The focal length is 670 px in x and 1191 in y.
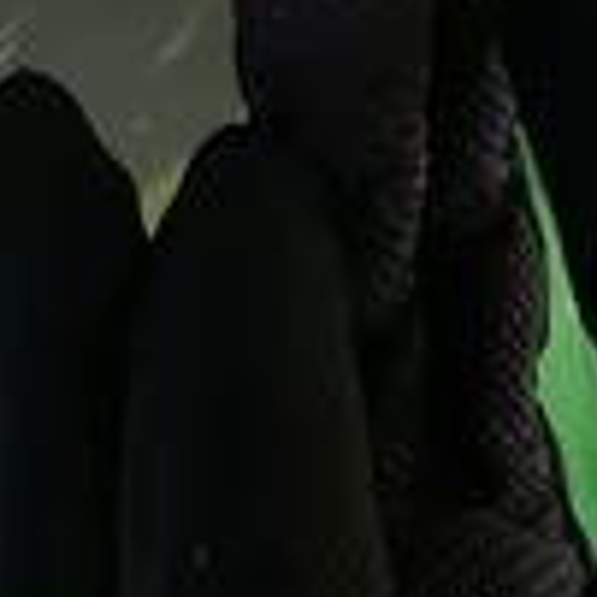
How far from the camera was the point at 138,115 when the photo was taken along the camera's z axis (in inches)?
8.57

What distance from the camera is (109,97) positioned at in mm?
193

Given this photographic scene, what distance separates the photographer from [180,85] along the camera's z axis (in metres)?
0.221

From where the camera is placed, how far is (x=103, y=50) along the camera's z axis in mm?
169
